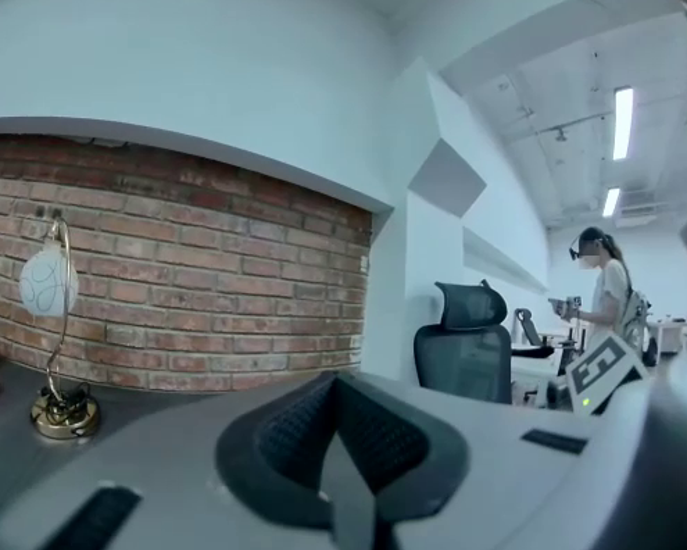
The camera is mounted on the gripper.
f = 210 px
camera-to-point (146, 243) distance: 0.42m
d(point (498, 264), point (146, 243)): 2.32m
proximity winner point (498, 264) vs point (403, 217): point (403, 217)
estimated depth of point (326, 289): 0.73m
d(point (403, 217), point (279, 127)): 0.49m
